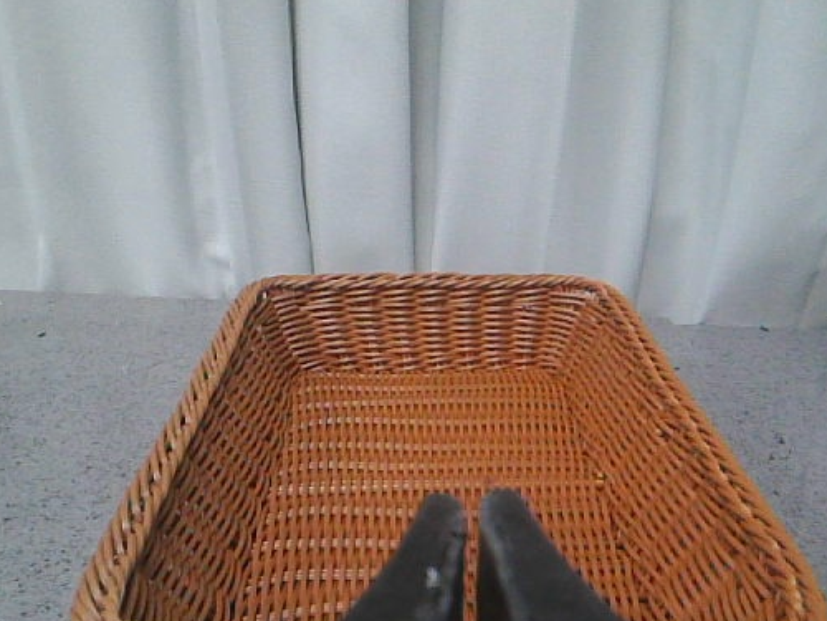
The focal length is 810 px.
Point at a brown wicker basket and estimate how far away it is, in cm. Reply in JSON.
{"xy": [186, 476], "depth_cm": 33.5}
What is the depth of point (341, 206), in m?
0.624
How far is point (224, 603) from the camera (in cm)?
32.3
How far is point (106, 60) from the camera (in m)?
0.585
